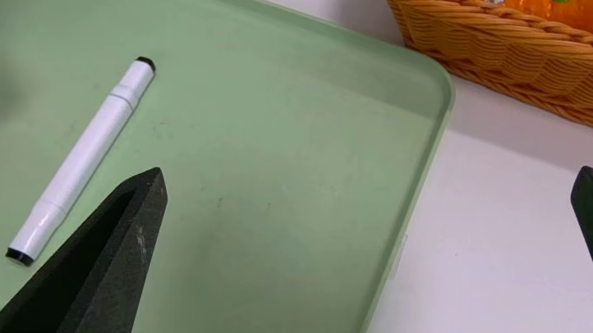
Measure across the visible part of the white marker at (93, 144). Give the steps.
True span ≈ 15.0 cm
Edges: (16, 261), (150, 60)
Apparent span = sqrt((150 - 16)^2 + (261 - 60)^2) = 242 px
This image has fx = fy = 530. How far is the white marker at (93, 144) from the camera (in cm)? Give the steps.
Distance from the camera = focal length * true span / apparent span = 530 * 15.0 / 242 = 32.9 cm
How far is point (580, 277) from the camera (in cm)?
30.9
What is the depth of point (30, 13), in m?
0.385
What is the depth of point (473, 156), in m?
0.345
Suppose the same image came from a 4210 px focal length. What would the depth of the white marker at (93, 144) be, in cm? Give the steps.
Distance from the camera = focal length * true span / apparent span = 4210 * 15.0 / 242 = 261.0 cm
